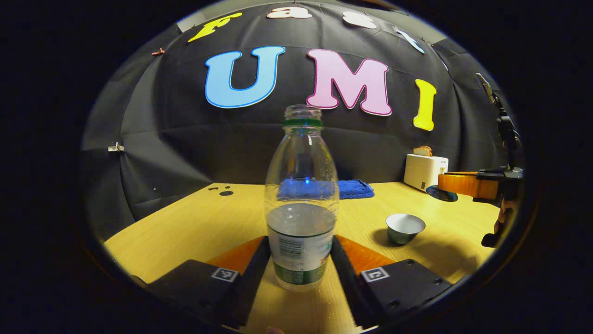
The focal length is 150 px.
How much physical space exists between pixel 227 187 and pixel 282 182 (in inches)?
20.66

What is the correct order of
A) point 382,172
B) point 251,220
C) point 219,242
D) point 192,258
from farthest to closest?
point 382,172, point 251,220, point 219,242, point 192,258

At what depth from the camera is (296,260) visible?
103 millimetres

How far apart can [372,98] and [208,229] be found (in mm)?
695

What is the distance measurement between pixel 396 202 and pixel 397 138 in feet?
1.09

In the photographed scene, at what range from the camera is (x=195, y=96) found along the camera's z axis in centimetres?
42.1

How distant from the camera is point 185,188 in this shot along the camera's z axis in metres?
0.55

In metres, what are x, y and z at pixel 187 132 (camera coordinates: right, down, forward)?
(-0.463, -0.176, 0.472)

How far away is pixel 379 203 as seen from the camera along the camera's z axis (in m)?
0.40

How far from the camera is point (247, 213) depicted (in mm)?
352

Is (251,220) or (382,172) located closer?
(251,220)

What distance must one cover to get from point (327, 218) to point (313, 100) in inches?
18.48

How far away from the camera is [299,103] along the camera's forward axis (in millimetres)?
464

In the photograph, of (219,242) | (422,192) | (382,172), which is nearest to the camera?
(219,242)

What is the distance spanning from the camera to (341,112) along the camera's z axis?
0.48m

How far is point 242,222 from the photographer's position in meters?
0.30

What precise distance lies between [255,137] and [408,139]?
655 mm

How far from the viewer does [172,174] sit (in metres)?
0.53

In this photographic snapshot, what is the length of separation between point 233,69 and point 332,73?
0.37 meters

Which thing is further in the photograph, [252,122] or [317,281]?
[252,122]

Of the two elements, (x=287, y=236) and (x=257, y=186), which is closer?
(x=287, y=236)

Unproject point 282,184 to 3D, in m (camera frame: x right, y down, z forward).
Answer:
(-0.012, 0.011, 0.104)

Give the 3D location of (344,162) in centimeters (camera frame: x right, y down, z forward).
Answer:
(17.1, -3.3, 56.2)
